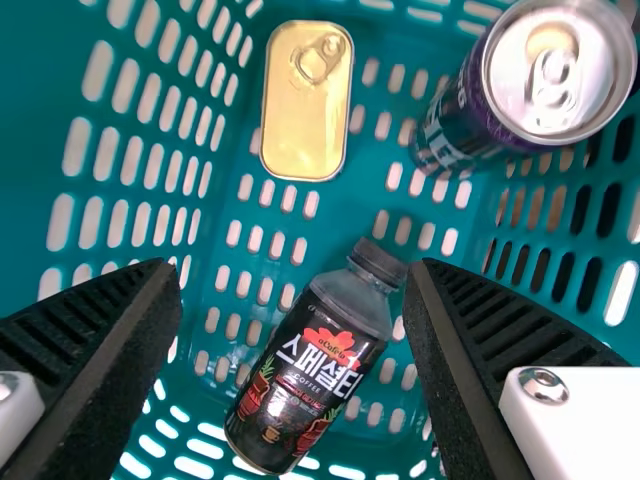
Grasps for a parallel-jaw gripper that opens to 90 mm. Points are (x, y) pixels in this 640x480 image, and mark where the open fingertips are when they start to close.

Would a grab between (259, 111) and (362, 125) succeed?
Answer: Yes

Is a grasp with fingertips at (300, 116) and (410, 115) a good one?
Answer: No

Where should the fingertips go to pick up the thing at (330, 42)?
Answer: [[257, 109], [366, 115]]

